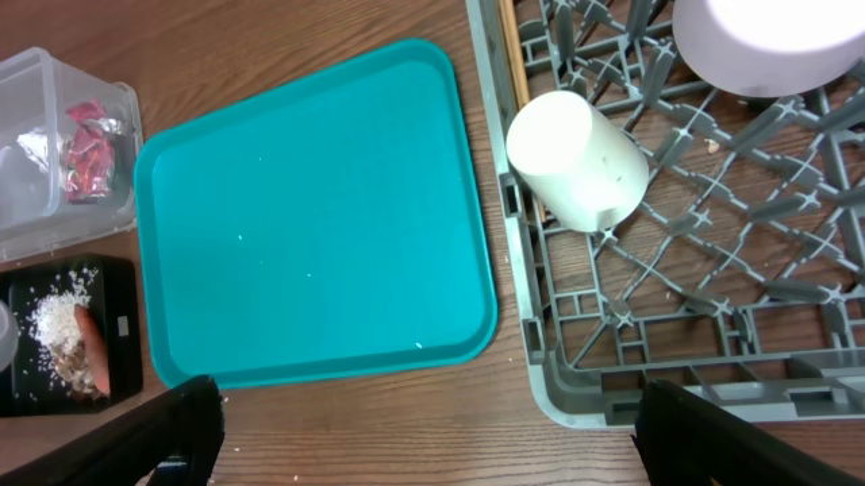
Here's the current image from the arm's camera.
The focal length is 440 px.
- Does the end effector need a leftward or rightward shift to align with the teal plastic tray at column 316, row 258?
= left
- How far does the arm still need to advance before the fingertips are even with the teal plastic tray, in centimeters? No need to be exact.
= 33
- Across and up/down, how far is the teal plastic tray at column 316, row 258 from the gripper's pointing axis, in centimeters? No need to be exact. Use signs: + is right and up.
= [-12, -13]
